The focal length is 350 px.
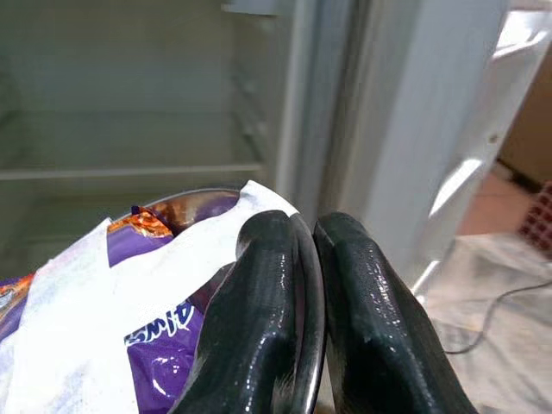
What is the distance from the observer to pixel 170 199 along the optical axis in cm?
15.5

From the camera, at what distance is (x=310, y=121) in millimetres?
316

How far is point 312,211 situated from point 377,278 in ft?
0.939

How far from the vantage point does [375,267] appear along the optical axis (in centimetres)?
6.9

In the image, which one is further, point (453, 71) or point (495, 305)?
point (495, 305)

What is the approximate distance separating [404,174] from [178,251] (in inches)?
9.54

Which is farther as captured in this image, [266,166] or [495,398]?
[495,398]

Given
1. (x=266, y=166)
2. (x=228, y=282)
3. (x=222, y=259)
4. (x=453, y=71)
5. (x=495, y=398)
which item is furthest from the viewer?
(x=495, y=398)

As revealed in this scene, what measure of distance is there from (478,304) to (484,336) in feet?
0.416

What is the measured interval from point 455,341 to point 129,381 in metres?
1.127

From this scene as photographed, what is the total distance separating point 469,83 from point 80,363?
0.284 metres

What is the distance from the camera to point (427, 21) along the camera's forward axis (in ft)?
0.815

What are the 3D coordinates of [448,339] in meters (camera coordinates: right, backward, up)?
(0.510, -1.004, -0.398)

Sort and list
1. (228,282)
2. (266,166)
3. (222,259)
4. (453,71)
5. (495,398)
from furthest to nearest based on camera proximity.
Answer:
(495,398) → (266,166) → (453,71) → (222,259) → (228,282)

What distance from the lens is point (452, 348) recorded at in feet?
3.222

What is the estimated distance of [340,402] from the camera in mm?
67

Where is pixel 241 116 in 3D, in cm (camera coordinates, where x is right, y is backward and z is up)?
(-5.3, -56.4, 14.2)

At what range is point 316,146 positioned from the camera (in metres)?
0.312

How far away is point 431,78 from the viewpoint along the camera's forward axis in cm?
26.5

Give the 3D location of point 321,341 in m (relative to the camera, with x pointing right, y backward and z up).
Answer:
(0.010, -0.072, -0.029)

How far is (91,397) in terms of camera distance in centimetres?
9.4

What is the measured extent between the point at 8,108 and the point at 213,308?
634mm

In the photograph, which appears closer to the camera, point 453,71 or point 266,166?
point 453,71
